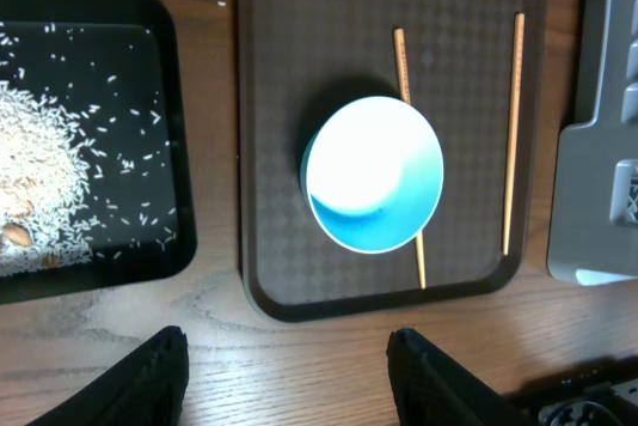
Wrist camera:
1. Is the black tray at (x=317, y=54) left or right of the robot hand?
Right
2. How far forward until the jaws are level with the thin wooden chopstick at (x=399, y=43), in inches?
Approximately 11.9 inches
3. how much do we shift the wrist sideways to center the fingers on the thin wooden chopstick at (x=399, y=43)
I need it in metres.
Right 0.099 metres
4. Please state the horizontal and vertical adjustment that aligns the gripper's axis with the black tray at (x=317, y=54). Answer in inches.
Right 1.0 inches, up 1.9 inches
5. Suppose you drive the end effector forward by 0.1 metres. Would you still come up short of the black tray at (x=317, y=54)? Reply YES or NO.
YES
